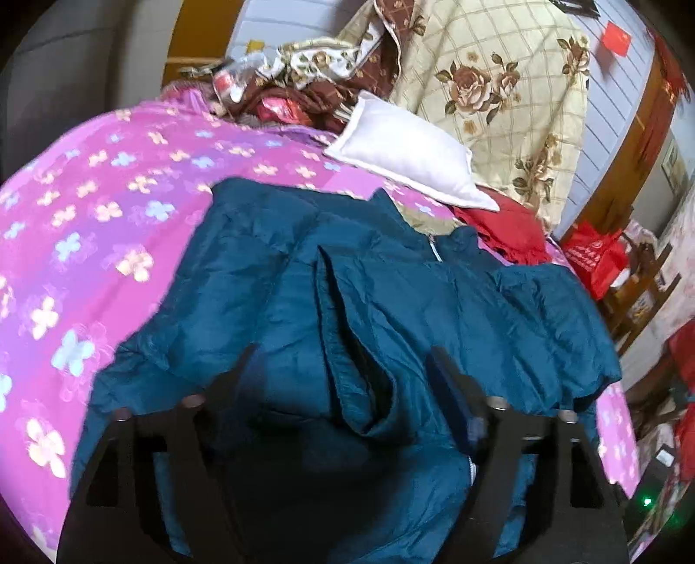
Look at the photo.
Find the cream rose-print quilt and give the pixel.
x=500, y=87
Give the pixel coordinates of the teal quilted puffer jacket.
x=374, y=300
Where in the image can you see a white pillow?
x=404, y=152
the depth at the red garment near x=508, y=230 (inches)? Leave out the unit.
21.5
